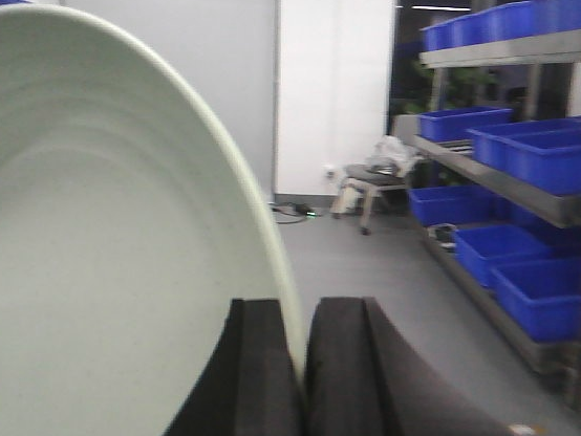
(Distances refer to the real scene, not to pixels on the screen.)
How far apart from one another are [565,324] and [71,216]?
2009 mm

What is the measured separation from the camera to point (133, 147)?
15.7 cm

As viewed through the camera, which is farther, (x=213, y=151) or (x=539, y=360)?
(x=539, y=360)

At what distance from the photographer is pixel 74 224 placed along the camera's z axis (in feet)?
0.56

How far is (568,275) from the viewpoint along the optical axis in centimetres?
214.0

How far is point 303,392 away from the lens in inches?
3.39

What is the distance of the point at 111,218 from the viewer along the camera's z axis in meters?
0.16

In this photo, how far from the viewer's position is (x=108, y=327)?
0.16 metres

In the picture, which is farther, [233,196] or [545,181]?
[545,181]

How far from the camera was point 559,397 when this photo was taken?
1.86 meters

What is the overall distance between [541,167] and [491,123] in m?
1.29

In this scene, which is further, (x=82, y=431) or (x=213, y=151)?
(x=82, y=431)

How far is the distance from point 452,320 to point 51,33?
2.47m

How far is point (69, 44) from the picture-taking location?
148 millimetres

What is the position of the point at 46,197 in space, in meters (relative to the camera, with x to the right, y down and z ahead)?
(-0.080, -0.007, 0.173)

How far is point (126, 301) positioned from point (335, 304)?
8.0 centimetres

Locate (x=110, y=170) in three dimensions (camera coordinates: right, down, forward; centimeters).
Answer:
(-5.6, -1.5, 16.2)

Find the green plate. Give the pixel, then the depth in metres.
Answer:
(94, 254), 0.166 metres
